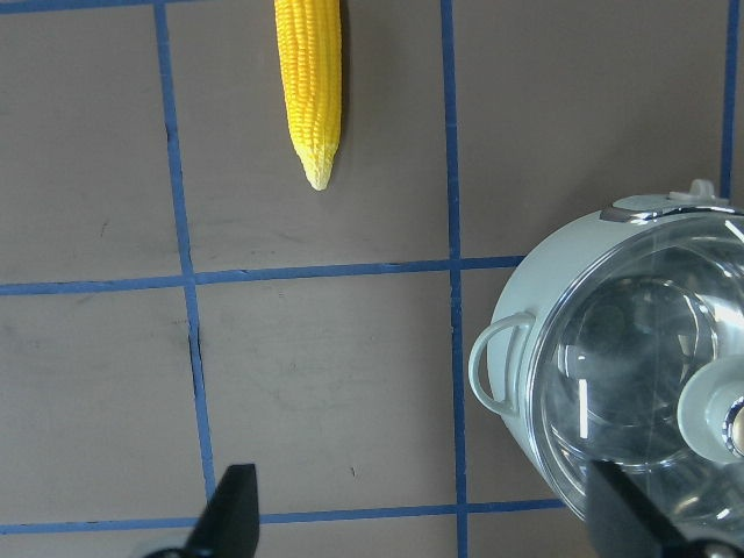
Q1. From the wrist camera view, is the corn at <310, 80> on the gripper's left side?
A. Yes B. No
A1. A. Yes

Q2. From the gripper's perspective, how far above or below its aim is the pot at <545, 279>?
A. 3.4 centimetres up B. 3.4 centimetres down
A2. A. 3.4 centimetres up

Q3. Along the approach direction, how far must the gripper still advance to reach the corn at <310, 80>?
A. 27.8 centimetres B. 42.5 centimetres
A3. A. 27.8 centimetres

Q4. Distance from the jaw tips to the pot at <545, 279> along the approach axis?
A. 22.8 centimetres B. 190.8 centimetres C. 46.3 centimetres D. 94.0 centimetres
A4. A. 22.8 centimetres

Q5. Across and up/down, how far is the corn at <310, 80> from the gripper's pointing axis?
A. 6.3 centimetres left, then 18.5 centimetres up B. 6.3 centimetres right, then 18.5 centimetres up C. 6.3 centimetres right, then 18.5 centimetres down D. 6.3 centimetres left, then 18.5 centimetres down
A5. A. 6.3 centimetres left, then 18.5 centimetres up

